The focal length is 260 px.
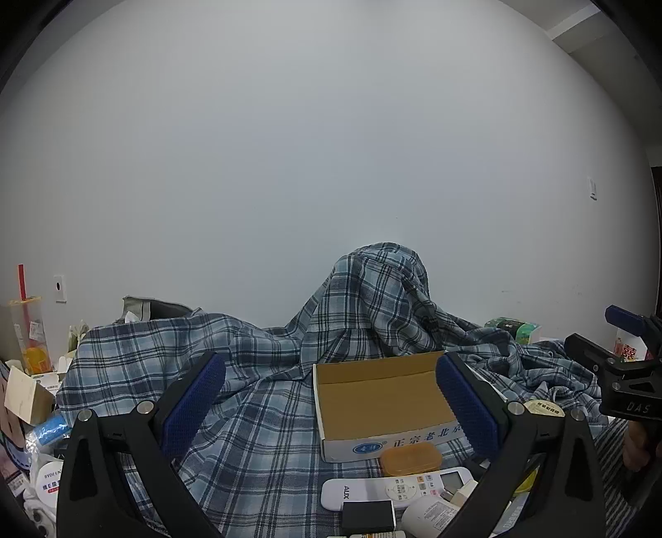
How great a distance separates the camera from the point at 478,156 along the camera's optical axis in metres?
0.555

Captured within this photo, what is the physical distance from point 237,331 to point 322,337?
14.6cm

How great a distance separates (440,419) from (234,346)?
33.6 centimetres

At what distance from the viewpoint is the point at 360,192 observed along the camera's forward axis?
1.768ft

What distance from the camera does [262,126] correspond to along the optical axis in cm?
49.7

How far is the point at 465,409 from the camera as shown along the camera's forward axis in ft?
0.247

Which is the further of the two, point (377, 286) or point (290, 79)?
point (290, 79)

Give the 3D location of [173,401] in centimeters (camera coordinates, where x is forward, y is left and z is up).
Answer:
(6.6, 5.3, -4.1)

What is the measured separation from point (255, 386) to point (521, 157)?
0.927 meters

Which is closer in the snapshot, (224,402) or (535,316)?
(224,402)

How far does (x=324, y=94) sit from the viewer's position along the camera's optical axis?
49.9 cm

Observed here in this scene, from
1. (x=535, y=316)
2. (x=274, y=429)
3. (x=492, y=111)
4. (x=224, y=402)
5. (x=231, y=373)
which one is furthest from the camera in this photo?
(x=535, y=316)

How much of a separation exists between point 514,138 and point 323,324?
2.644ft

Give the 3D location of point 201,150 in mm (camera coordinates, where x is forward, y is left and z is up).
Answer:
(487, 305, 303)

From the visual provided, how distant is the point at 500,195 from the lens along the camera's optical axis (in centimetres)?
57.5

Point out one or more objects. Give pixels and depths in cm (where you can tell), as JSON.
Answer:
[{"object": "white remote", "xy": [397, 491], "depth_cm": 16.5}, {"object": "plaid cloth", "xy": [257, 397], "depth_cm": 31.8}, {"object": "orange case", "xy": [411, 458], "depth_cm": 20.7}, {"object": "black block", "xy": [368, 517]}]

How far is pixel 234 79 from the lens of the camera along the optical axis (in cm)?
46.8

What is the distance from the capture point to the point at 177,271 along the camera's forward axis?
20.07 inches
